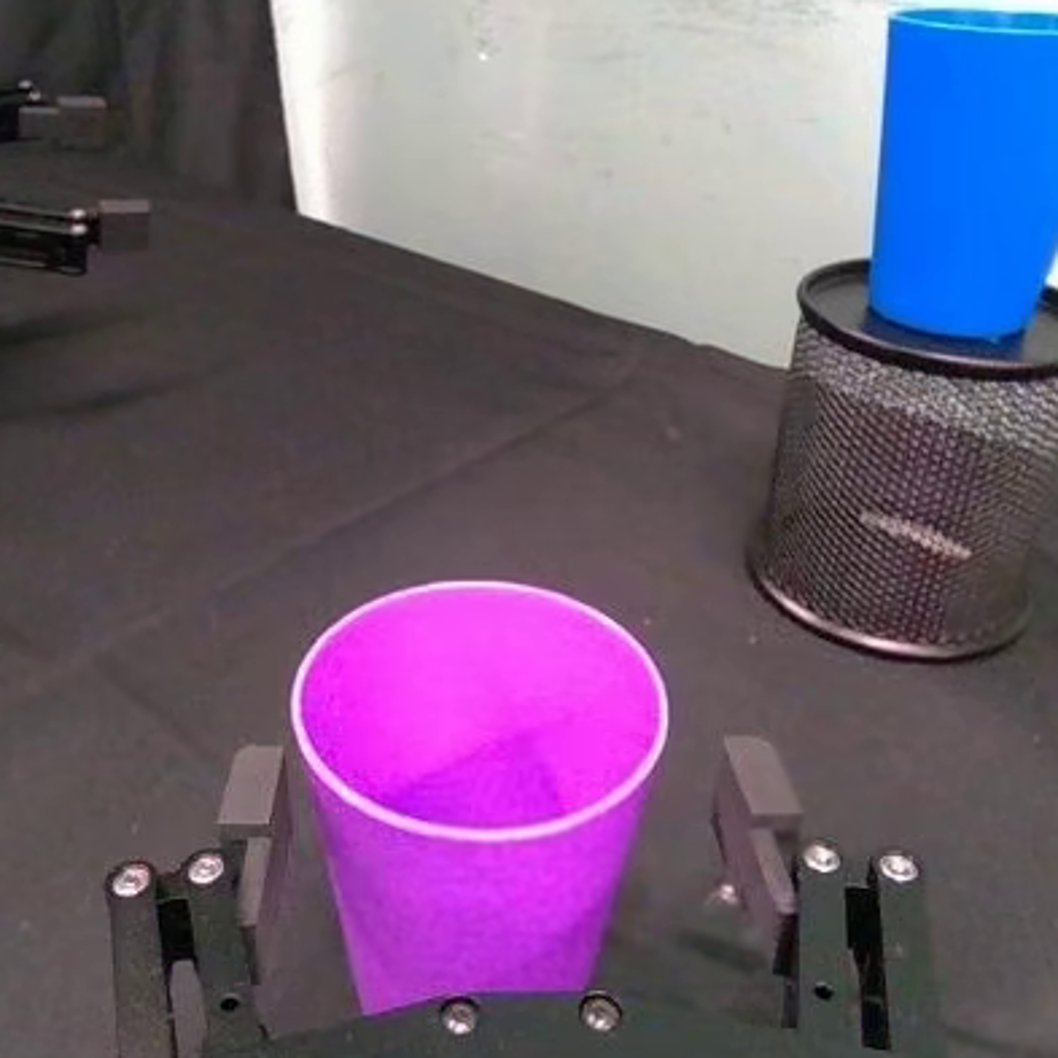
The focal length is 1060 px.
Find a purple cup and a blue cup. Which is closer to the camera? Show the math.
Purple cup: pixel (477, 722), depth ~ 21.3 cm
Blue cup: pixel (1000, 100), depth ~ 26.0 cm
Compare the depths: 21.3 < 26.0
Answer: purple cup
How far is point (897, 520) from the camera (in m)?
0.30
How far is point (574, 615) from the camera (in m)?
0.20
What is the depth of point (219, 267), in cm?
62.9
